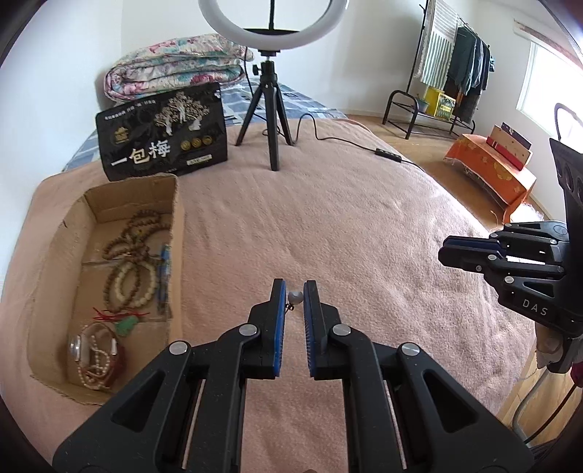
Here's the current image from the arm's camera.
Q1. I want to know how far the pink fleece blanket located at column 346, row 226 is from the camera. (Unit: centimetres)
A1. 31 cm.

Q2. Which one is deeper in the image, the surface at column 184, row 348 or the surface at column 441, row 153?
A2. The surface at column 441, row 153.

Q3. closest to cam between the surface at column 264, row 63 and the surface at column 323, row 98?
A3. The surface at column 264, row 63.

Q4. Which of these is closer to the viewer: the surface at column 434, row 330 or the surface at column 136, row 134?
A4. The surface at column 434, row 330.

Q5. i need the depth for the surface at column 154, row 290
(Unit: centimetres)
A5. 20 cm.

